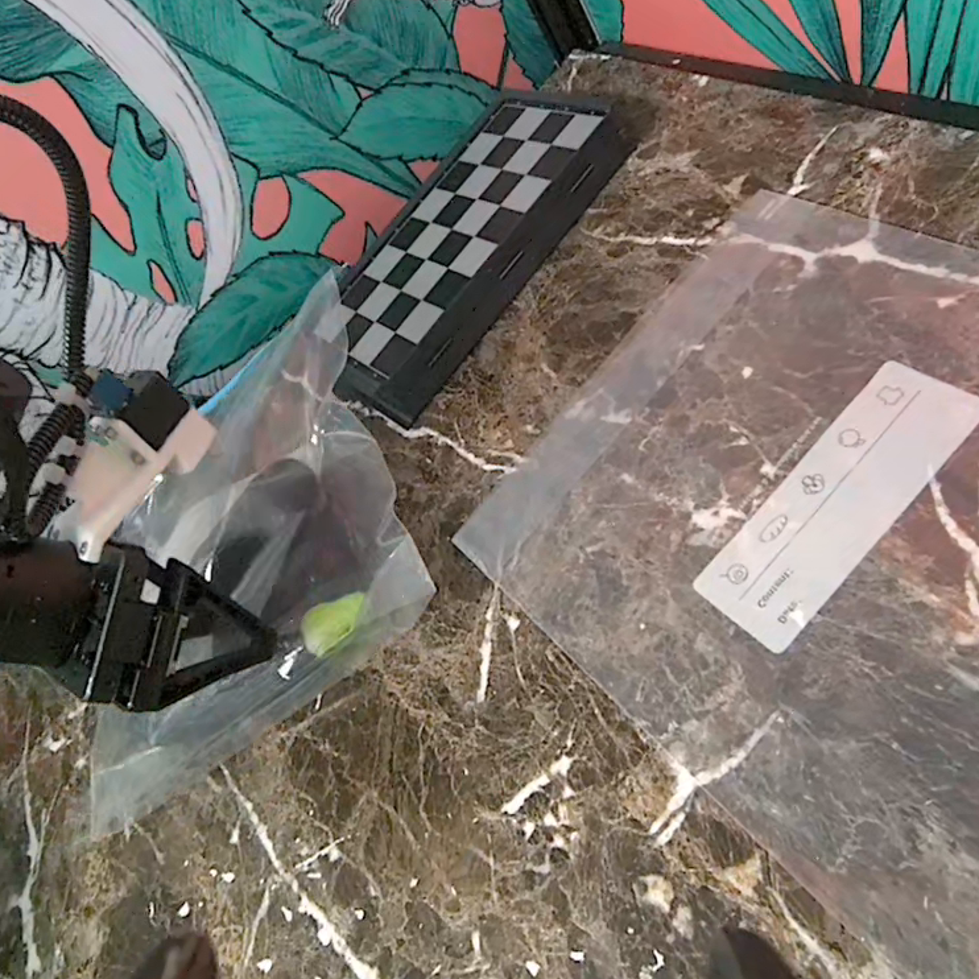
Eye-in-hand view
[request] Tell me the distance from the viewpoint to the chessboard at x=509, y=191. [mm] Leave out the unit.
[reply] 607
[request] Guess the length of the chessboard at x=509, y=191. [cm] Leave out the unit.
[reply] 25.1
